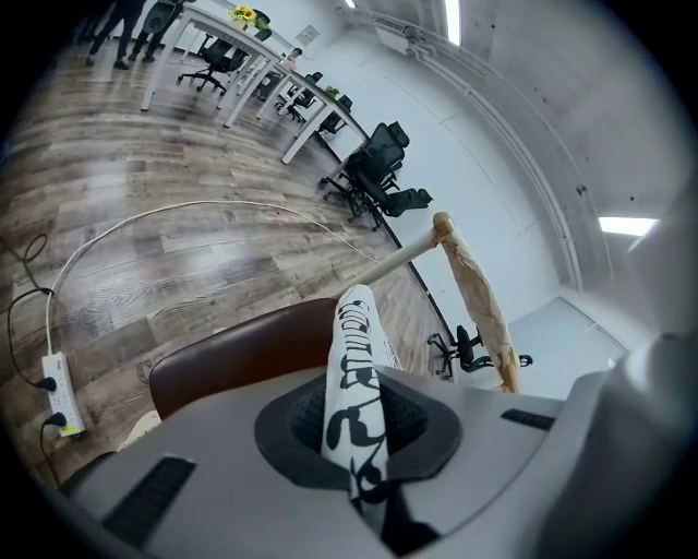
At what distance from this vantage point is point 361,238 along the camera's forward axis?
178.7 cm

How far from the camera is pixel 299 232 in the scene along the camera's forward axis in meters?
1.024

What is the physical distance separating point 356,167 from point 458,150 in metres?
2.034

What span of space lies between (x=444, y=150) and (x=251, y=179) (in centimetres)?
296.0

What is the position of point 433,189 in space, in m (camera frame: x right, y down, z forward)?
(1.417, -1.555, 2.421)

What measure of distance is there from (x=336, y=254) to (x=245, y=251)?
67.9 cm

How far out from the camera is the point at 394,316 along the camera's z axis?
154.2 centimetres

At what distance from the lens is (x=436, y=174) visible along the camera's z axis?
7.568 ft

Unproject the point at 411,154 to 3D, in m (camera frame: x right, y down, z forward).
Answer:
(1.052, -2.161, 2.318)

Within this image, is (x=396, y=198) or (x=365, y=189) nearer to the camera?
(x=365, y=189)

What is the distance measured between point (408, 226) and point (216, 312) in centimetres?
297.8

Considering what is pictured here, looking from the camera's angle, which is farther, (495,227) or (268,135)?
(495,227)

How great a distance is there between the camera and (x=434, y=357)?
77.06 inches

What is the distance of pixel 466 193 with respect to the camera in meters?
2.237

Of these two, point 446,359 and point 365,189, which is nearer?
point 365,189

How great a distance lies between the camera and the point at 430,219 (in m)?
2.622

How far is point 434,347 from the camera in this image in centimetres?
211.4
